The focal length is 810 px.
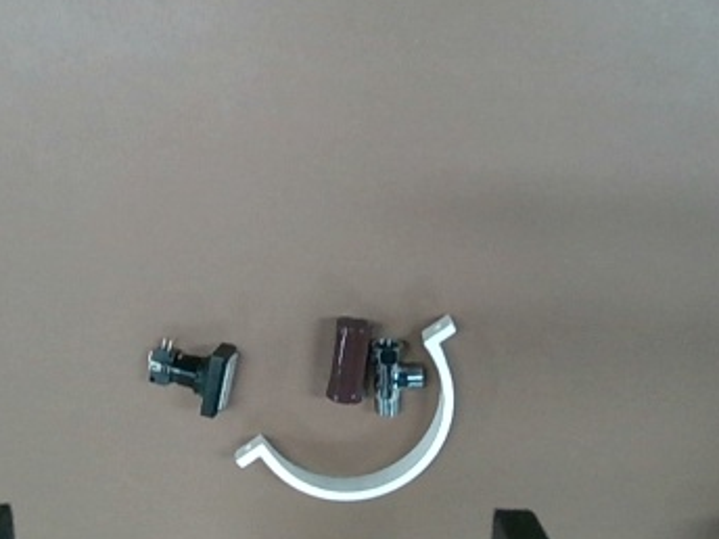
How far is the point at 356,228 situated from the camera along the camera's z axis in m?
0.612

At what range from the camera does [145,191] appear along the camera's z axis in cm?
59.3

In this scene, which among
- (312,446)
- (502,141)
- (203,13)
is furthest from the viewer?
(312,446)

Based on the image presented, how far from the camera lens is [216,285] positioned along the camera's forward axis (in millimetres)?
613

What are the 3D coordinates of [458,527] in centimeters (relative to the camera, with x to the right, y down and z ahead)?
(8.0, 21.1, 67.5)

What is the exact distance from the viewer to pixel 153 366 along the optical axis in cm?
60.7

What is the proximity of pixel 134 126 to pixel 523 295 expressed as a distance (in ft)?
1.051

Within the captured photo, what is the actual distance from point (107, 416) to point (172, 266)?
0.439 ft

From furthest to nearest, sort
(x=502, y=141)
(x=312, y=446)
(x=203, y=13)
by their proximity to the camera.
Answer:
(x=312, y=446), (x=502, y=141), (x=203, y=13)

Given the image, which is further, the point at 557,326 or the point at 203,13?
the point at 557,326

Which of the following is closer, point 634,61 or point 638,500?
point 634,61

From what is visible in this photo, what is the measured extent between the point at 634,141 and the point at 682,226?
3.05 inches

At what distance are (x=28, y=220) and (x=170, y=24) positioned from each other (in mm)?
181

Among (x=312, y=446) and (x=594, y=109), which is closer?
(x=594, y=109)

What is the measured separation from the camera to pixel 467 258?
0.624m

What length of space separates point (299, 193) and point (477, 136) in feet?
0.452

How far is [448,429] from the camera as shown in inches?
25.76

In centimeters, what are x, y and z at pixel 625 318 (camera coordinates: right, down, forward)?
(20.6, 3.8, 64.6)

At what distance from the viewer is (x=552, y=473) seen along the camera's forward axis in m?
0.671

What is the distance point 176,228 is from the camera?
1.973ft

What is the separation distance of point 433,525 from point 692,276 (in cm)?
28.5

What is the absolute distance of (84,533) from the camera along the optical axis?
0.651 m

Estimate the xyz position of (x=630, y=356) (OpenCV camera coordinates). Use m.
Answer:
(0.212, 0.068, 0.653)
